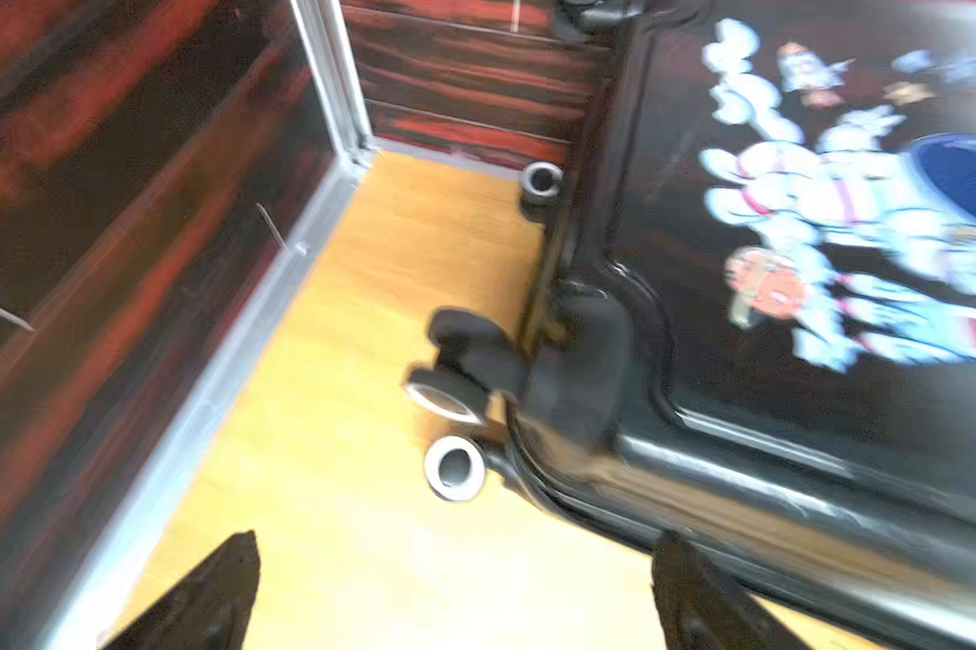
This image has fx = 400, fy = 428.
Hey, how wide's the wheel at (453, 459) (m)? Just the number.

0.057

